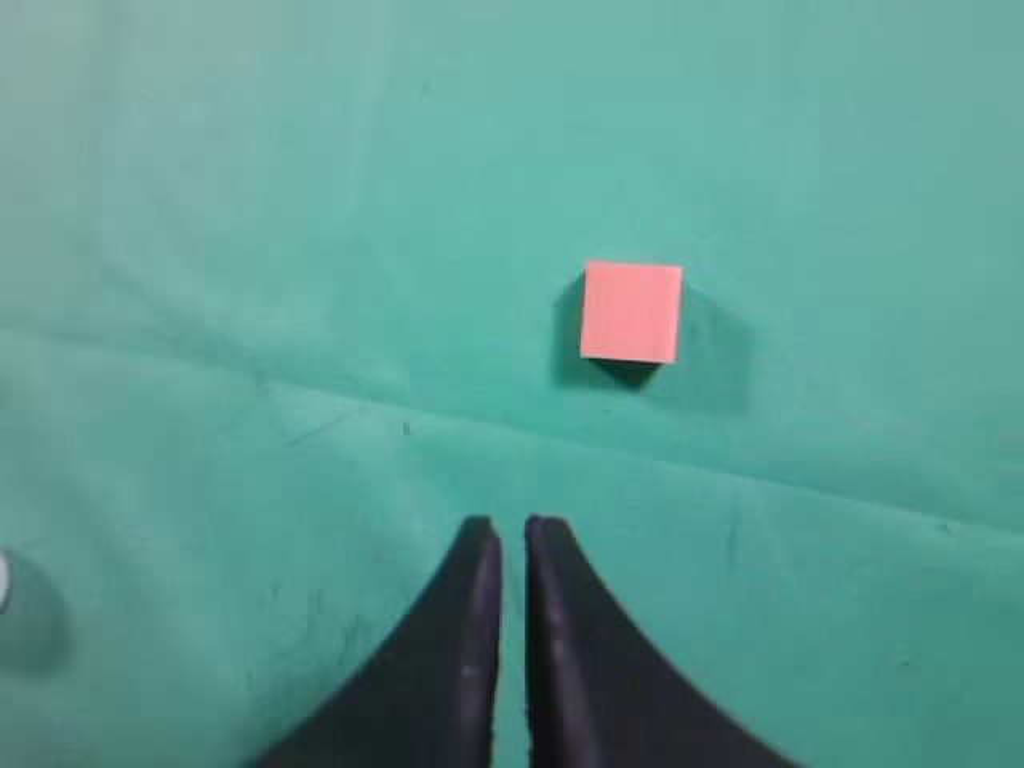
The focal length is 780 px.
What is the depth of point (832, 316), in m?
0.28
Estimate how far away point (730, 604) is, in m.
0.29
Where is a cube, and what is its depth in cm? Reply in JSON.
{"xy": [631, 300], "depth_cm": 25.9}
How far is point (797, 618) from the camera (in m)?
0.29
